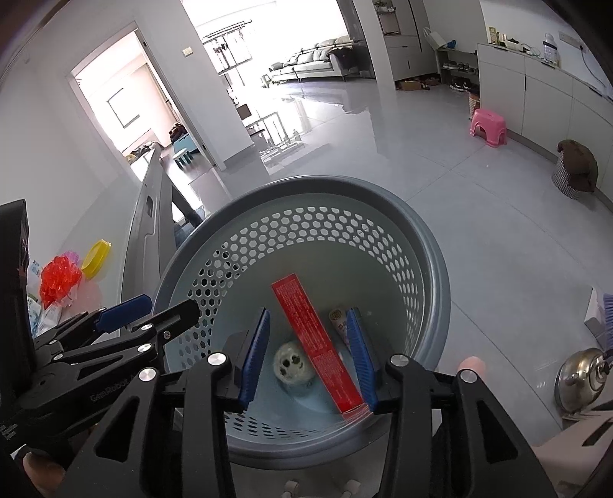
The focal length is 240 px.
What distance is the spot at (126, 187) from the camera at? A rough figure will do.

The z-distance from the camera to the spot at (126, 187) is 55 cm.

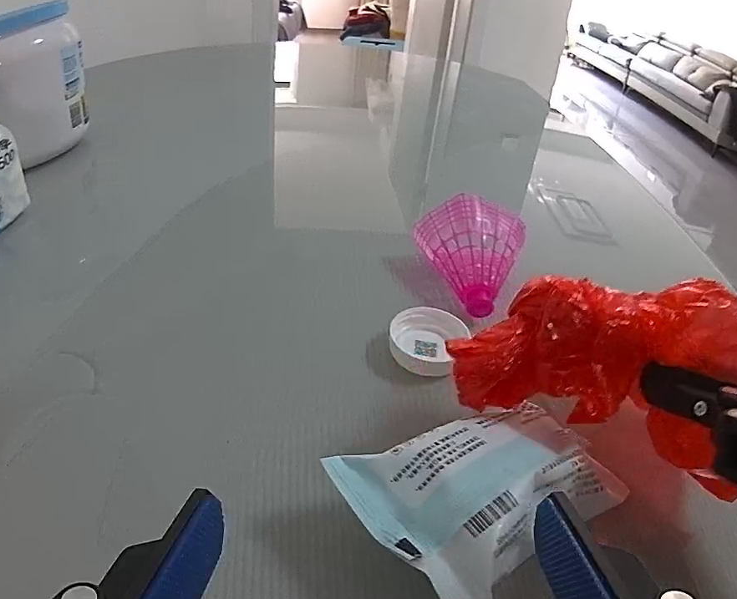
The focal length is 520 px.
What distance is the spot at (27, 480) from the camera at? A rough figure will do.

The z-distance from the camera to the spot at (27, 480) is 18 cm.

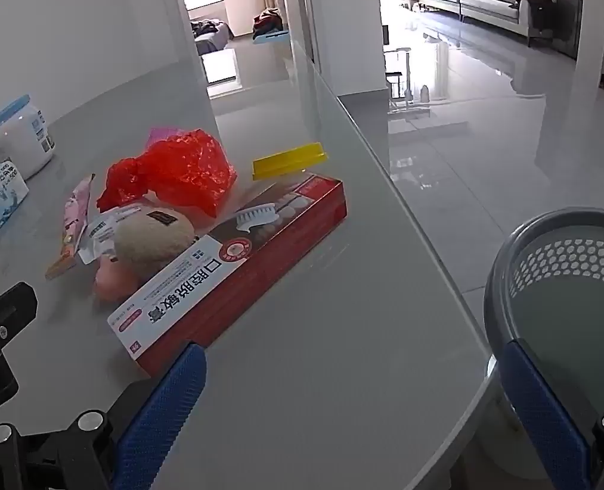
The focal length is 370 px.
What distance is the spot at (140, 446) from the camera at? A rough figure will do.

The z-distance from the camera to the spot at (140, 446) is 7 cm.

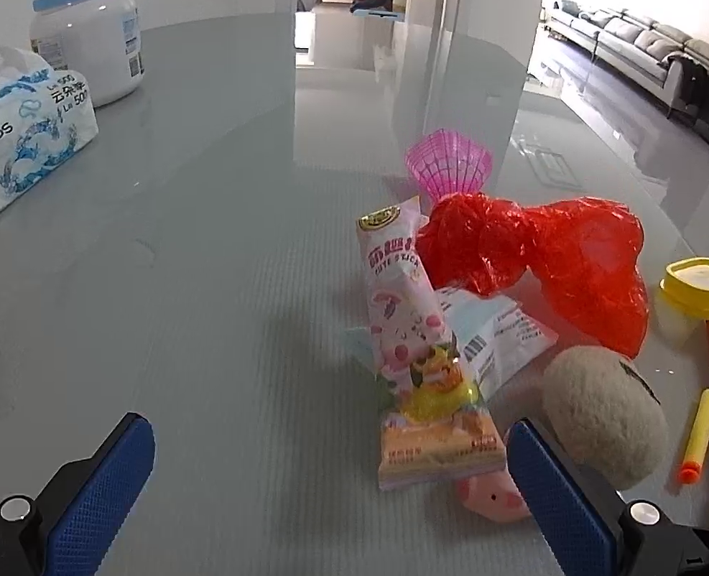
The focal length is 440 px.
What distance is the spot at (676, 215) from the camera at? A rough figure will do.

The z-distance from the camera to the spot at (676, 215) is 196 cm.

